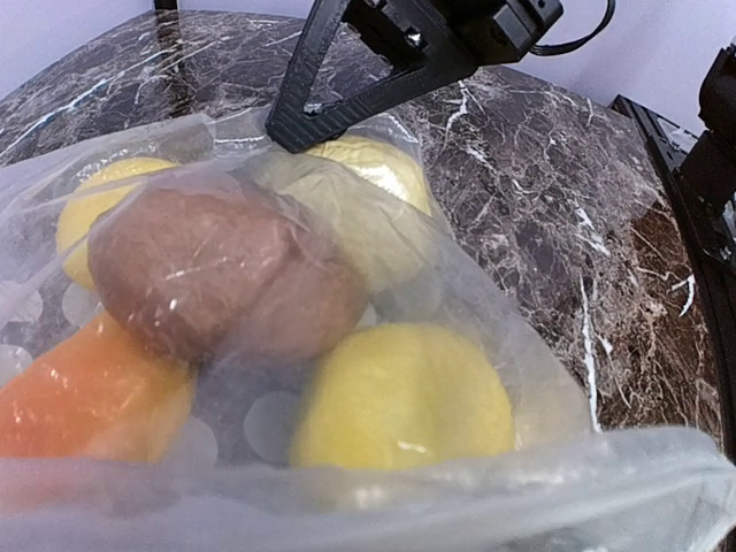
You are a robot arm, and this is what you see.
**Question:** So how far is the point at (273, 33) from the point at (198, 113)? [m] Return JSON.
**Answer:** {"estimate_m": 0.190}

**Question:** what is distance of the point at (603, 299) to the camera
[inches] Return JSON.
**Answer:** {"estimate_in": 8.0}

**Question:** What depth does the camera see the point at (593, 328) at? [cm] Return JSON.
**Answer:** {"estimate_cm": 19.2}

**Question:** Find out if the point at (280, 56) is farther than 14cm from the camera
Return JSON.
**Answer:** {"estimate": true}

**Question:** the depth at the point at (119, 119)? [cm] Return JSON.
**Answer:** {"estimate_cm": 26.3}

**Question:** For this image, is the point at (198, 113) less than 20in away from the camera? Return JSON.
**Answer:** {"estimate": true}

